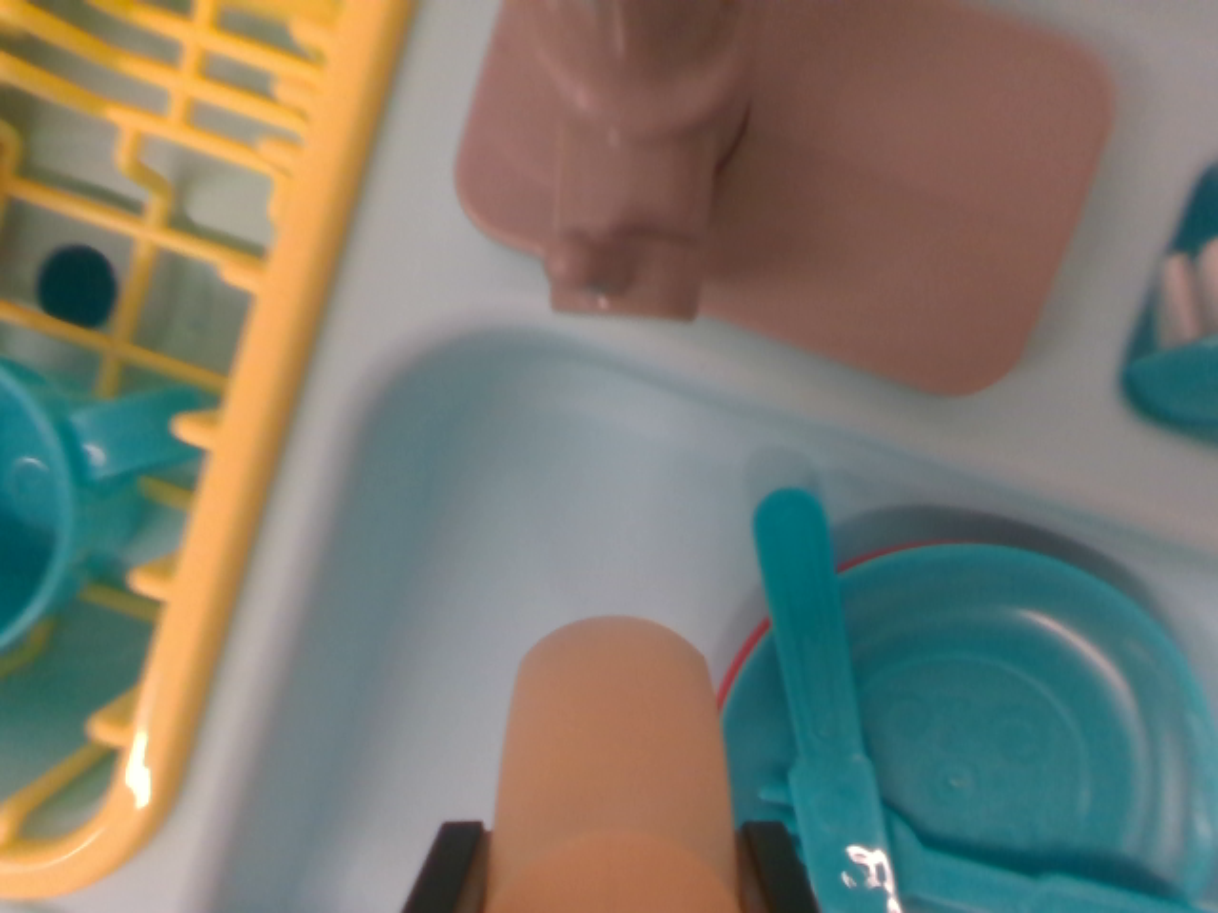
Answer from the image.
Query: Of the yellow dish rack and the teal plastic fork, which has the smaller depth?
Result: yellow dish rack
